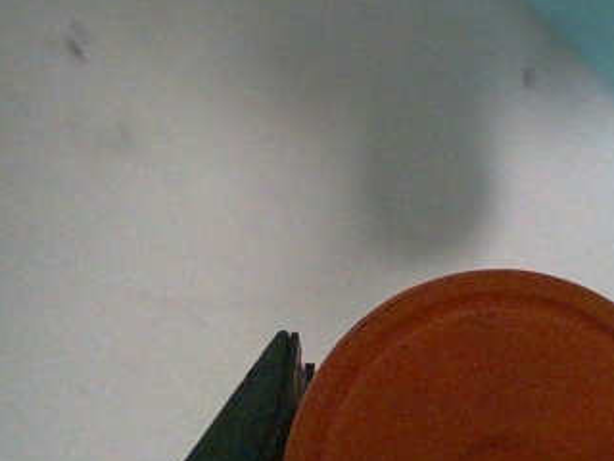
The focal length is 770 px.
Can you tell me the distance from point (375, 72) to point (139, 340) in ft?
0.335

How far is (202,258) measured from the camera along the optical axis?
22.1 cm

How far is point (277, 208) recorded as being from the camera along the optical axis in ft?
0.724

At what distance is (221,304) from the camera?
0.217 metres

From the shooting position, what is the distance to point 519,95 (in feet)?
0.711

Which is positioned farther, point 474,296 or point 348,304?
point 348,304

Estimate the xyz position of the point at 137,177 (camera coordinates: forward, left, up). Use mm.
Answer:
(230, 49, 16)

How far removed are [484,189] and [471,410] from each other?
0.469ft

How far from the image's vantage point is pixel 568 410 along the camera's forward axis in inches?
2.95

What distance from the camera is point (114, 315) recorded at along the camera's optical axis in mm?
222

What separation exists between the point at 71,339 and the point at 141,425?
0.032 m

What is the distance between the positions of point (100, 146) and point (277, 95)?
55 millimetres

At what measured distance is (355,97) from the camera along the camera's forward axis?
225mm

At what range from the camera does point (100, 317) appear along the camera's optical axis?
22.3 cm

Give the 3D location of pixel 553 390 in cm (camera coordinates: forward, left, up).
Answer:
(7.6, -2.5, -1.6)

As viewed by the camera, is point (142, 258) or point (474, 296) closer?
point (474, 296)

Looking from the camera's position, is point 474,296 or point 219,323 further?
point 219,323

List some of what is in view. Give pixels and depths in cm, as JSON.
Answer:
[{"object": "orange cylinder", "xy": [507, 454], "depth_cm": 7.5}]
